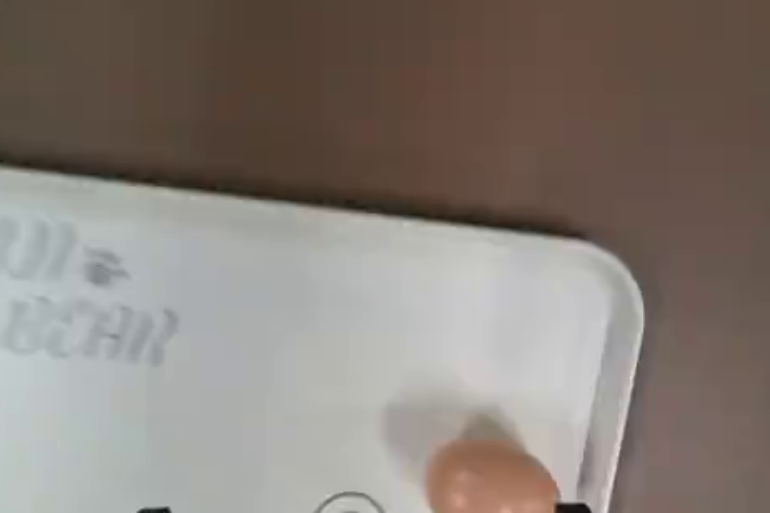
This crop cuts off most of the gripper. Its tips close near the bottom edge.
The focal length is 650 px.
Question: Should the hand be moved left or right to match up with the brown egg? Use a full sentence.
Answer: For alignment with the brown egg, the direction of travel is right.

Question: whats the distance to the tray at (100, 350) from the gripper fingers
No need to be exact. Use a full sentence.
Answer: The distance separating the tray from the fingertips is 152 mm.

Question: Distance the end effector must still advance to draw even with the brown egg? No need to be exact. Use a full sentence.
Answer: The along-axis distance from the fingertips to the brown egg works out to 89 mm.

